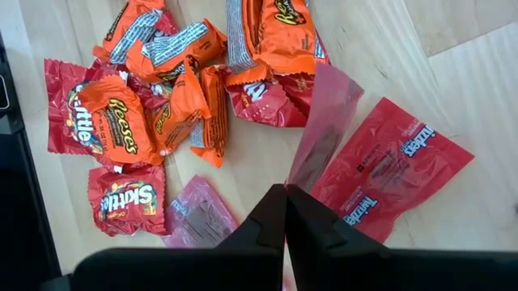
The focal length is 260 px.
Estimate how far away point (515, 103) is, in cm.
13.1
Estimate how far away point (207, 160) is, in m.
0.189
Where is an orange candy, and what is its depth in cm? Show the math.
Position in the image: (110, 101)
Edges: (100, 80), (138, 162)
Apparent span = sqrt((138 - 100)**2 + (162 - 80)**2) = 90 px
Physical span ~ 6.7 cm
Depth = focal length * physical span / apparent span = 260 * 6.7 / 90 = 19.4 cm
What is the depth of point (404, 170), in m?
0.150
